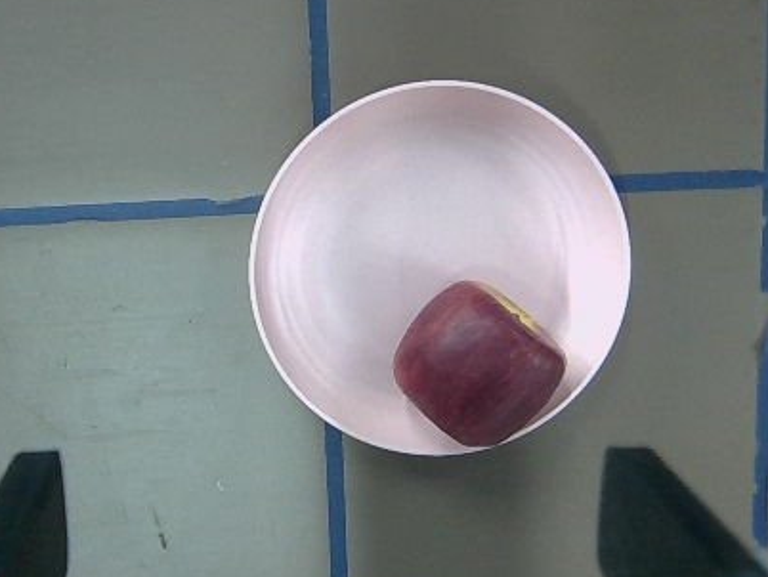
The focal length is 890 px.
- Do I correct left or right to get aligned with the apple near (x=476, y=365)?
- Hmm, right.
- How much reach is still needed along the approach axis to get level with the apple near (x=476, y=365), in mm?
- Looks like 249 mm.
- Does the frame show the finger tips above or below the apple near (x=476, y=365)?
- The finger tips appear below the apple near (x=476, y=365) in the frame.
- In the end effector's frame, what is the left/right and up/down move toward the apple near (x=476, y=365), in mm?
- Move the gripper 81 mm right and 63 mm down.
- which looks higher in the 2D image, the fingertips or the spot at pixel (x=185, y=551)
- In the 2D image, the fingertips appear higher than the spot at pixel (x=185, y=551).
